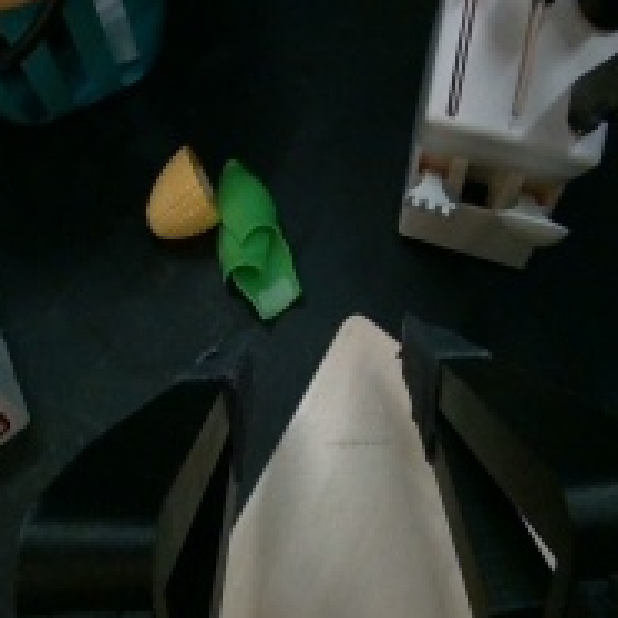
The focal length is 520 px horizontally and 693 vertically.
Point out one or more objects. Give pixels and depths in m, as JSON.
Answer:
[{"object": "pale flat bag", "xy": [343, 546], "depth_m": 0.151}]

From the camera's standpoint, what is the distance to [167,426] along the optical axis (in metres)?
0.097

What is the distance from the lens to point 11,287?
30.4cm

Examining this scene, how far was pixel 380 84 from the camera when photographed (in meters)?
0.350

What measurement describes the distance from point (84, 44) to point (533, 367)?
287mm

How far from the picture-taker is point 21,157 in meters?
0.336

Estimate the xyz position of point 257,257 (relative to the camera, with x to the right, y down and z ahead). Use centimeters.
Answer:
(-2.8, -2.1, 28.6)

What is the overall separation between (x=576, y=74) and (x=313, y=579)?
0.561 feet

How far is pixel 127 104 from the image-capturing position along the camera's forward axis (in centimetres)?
34.8

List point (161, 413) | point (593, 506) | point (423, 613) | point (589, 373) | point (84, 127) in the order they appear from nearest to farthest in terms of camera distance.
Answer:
point (593, 506) < point (161, 413) < point (423, 613) < point (589, 373) < point (84, 127)

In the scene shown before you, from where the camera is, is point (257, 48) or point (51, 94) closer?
point (51, 94)

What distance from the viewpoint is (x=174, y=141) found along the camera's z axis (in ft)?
1.106

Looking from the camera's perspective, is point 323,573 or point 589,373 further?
point 589,373

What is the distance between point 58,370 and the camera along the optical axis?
0.286 metres

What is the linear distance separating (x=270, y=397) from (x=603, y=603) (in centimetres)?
21.6

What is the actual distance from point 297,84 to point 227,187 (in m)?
0.087

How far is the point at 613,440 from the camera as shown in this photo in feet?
0.279

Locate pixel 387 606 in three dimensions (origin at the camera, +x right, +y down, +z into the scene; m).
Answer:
(0.021, 0.061, 0.145)
